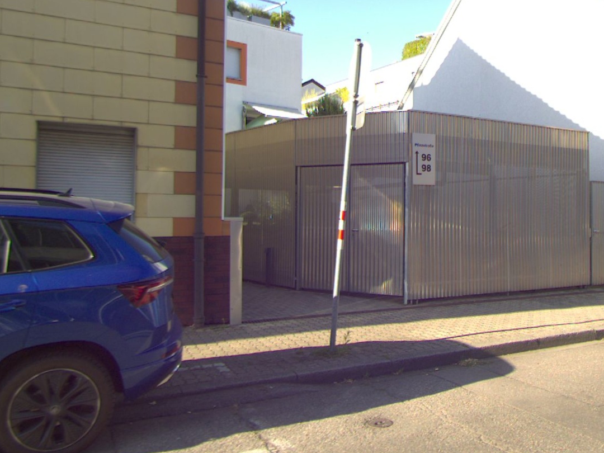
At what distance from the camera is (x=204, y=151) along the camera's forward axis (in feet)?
23.4

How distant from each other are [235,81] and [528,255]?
64.6 feet

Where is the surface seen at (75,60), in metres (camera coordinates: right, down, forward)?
(-2.53, -1.82, 6.60)

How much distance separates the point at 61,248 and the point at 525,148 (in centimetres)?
818

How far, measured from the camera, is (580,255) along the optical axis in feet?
33.5

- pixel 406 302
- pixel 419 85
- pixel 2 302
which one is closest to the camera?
pixel 2 302

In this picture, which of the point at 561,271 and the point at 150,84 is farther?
the point at 561,271

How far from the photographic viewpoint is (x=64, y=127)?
6601mm

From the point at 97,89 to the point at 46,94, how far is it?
20.5 inches

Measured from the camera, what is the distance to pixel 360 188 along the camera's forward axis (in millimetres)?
9032

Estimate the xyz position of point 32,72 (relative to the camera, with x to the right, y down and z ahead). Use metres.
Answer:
(-2.93, -1.65, 6.49)

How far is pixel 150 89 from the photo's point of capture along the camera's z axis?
6890mm

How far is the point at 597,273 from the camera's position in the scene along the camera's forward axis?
10441mm

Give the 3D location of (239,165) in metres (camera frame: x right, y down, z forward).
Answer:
(-1.20, -1.18, 11.22)

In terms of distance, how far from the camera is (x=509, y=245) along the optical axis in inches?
373

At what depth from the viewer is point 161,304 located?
13.3ft

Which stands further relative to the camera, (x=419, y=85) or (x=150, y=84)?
(x=419, y=85)

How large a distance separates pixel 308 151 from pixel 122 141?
3559 millimetres

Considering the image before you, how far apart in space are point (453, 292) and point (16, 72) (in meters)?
6.69

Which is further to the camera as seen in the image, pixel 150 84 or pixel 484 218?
pixel 484 218

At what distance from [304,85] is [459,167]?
64.9 meters

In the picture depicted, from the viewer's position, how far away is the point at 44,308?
146 inches

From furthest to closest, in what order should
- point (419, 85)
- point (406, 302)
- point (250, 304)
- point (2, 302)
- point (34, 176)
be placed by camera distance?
point (419, 85), point (250, 304), point (406, 302), point (34, 176), point (2, 302)
